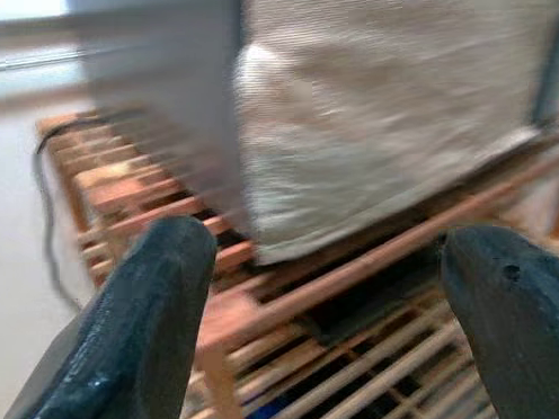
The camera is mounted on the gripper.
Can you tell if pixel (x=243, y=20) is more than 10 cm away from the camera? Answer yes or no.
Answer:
yes
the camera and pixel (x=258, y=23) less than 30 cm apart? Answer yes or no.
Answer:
yes
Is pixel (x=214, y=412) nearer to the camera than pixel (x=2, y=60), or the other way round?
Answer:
pixel (x=214, y=412)
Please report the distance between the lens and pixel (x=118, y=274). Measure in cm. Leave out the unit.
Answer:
7.3
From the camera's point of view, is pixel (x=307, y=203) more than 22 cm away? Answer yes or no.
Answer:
yes
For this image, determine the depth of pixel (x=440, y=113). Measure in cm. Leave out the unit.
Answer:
31.9
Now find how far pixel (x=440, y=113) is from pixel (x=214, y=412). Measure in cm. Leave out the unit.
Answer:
26.6
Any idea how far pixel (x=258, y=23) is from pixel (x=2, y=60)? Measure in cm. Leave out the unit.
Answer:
48.1
